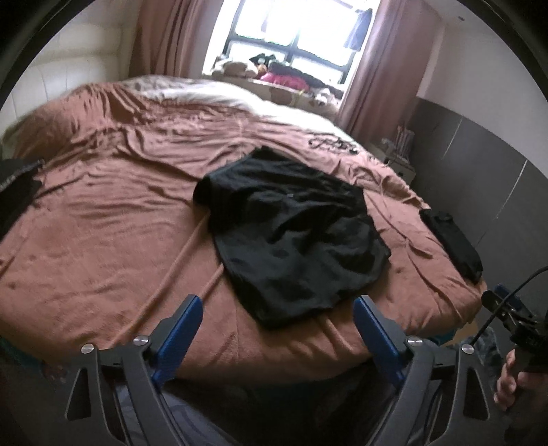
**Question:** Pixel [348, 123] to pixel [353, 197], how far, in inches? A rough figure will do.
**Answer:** 57 in

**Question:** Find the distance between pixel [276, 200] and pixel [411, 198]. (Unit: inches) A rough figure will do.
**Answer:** 25 in

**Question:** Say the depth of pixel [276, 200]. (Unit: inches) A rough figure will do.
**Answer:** 14 in

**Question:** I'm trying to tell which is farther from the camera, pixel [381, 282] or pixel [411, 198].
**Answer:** pixel [411, 198]

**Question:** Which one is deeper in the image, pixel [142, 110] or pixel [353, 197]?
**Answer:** pixel [142, 110]

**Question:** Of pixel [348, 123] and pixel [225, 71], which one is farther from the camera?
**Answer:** pixel [348, 123]

